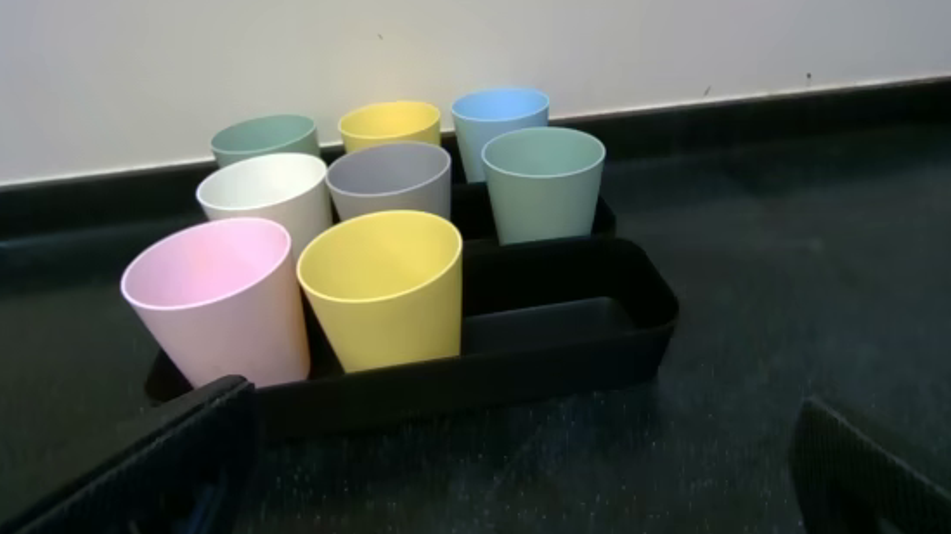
the way the pink cup located at <208, 283> has to move sideways to be horizontally centred in the shot: right.
To place the white cup located at <271, 188> at the black tray located at <567, 300>, the robot would have to move it horizontally to the right in the image.
Which way the black tray located at <567, 300> moves to reach the yellow cup located at <378, 271>, left or right in the image: left.
In image terms, the vertical direction the white cup located at <271, 188> must move to reach the pink cup located at <208, 283> is down.
